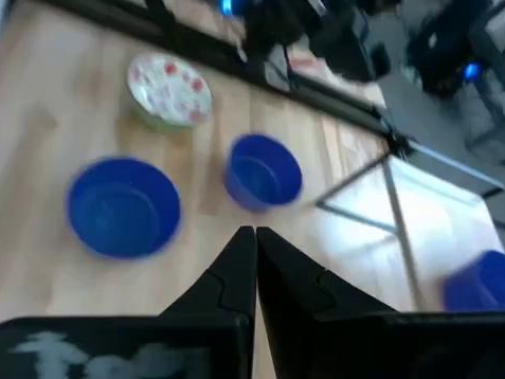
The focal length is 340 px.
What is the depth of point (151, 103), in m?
0.472
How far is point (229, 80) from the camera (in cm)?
60.5
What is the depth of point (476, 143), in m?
3.264
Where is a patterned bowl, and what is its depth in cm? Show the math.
Position in the image: (169, 88)
Edge pixels: (130, 91), (210, 91)
Size in the image = 210 - 130 = 80 px
Real size ≈ 11.3 cm
Depth = focal length · real size / size in the image = 340 · 11.3 / 80 = 48.0 cm
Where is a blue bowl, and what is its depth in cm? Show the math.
Position in the image: (122, 200)
Edge pixels: (123, 158), (123, 257)
Size in the image = 257 - 158 = 99 px
Real size ≈ 11.1 cm
Depth = focal length · real size / size in the image = 340 · 11.1 / 99 = 38.1 cm
